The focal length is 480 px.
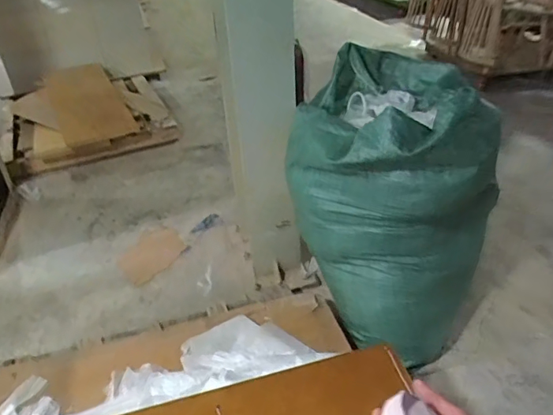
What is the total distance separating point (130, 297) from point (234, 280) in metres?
0.413

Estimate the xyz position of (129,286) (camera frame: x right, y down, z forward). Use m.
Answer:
(-0.573, 0.306, 1.893)

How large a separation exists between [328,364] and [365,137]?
21.35 inches

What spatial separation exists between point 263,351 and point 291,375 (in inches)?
15.29

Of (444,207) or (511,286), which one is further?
(511,286)

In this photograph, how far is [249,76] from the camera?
1.507 m

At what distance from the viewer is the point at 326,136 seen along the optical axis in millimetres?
1341

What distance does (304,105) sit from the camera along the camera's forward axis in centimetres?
153.8

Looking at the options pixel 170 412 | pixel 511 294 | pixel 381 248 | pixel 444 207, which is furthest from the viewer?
pixel 511 294

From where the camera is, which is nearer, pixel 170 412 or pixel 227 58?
pixel 170 412

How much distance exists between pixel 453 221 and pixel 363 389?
0.575 meters

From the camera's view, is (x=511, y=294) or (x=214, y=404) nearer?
(x=214, y=404)

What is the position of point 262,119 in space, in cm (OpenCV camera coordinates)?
(-4.8, -29.5, 162.8)

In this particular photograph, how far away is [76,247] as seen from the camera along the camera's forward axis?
2.218 meters

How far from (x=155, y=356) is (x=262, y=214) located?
2.043 feet

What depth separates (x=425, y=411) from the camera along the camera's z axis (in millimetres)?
503

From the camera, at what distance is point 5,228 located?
228.0 cm

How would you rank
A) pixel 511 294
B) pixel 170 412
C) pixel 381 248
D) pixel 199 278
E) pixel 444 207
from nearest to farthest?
pixel 170 412 < pixel 444 207 < pixel 381 248 < pixel 511 294 < pixel 199 278

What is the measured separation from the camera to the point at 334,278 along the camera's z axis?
1.605 m

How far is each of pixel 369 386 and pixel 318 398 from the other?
0.115 m

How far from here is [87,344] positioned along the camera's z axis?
1621mm

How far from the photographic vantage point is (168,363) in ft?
5.183

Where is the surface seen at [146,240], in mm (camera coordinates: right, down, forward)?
(-604, 152, 2249)
